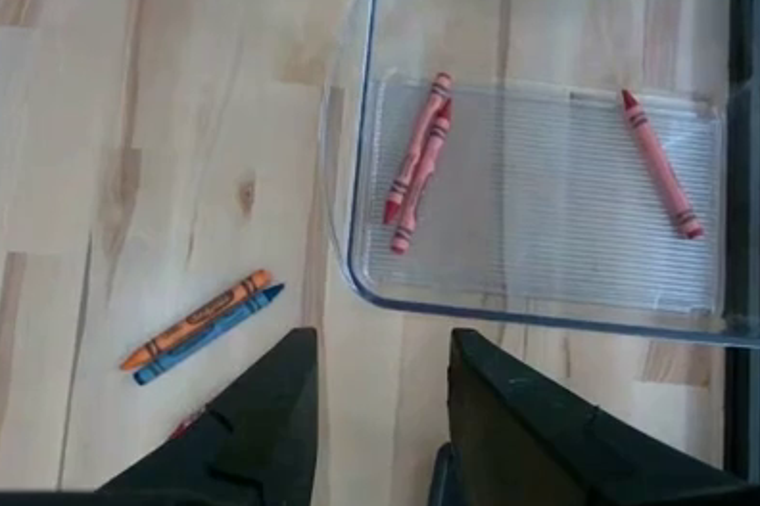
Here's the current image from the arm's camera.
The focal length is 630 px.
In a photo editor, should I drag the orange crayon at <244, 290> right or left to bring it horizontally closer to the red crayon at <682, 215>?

right

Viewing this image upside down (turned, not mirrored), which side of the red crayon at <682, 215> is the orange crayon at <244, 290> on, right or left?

right

